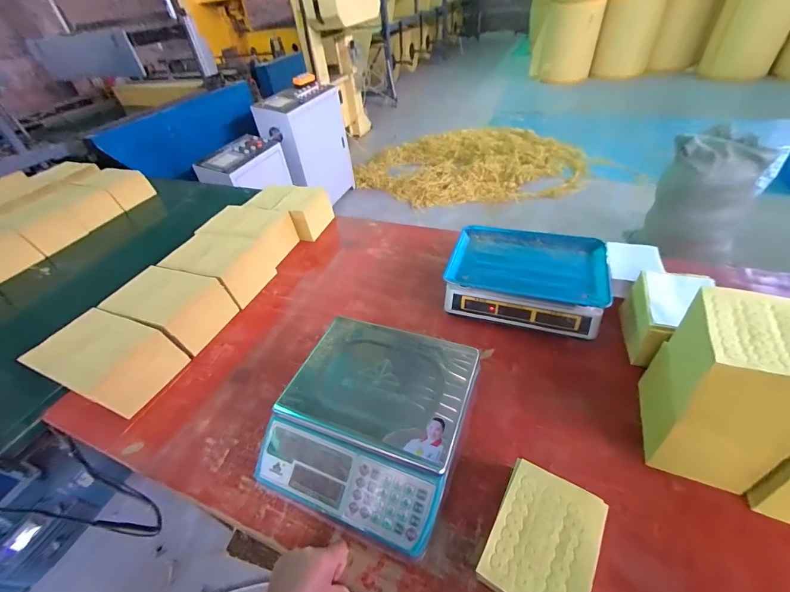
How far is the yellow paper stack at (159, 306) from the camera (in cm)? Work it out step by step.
Opposite edges: (97, 306), (238, 311)
True size: about 35.5 cm
Size in pixels = sqrt((238 - 97)^2 + (311 - 306)^2) = 141 px
Focal length: about 350 px
Distance = focal length * true size / size in pixels = 350 * 35.5 / 141 = 88.1 cm
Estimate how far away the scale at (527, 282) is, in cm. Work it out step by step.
Opposite edges: (444, 268), (613, 299)
True size: about 39.6 cm
Size in pixels = sqrt((613 - 444)^2 + (299 - 268)^2) = 172 px
Distance = focal length * true size / size in pixels = 350 * 39.6 / 172 = 80.6 cm
